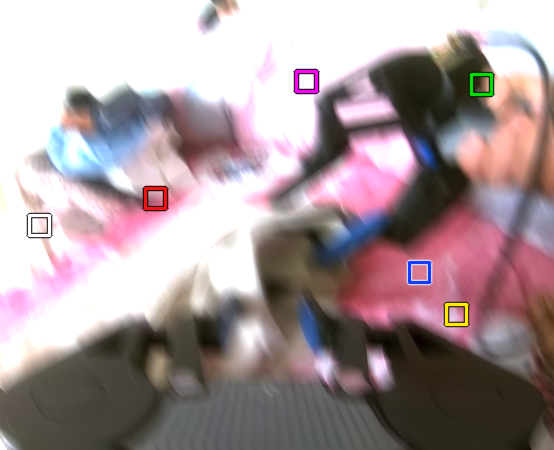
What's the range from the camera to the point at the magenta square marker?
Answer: 37.9 cm
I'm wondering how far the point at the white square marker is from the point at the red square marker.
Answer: 22.4 cm
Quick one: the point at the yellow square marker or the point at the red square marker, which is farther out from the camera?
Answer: the point at the red square marker
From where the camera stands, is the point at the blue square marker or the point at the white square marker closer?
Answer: the point at the blue square marker
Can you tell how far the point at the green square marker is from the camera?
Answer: 13.2 cm
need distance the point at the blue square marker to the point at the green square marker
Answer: 16.4 cm
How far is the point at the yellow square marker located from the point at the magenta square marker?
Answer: 35.9 cm
